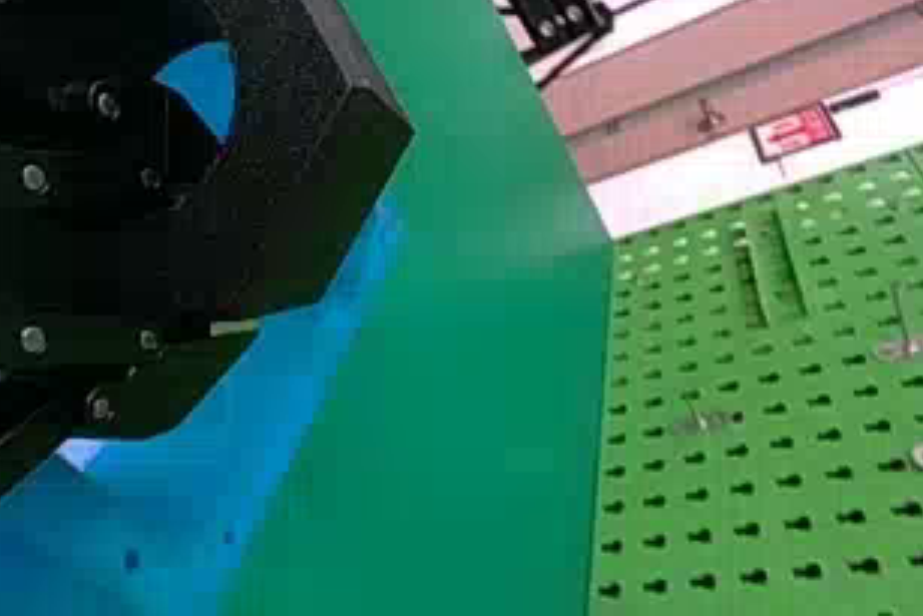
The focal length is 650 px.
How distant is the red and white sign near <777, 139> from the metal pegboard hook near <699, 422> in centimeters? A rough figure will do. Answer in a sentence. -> The metal pegboard hook near <699, 422> and the red and white sign near <777, 139> are 89 cm apart.
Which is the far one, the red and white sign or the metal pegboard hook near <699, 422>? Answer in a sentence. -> Between the red and white sign and the metal pegboard hook near <699, 422>, the one lying at greater depth is the red and white sign.
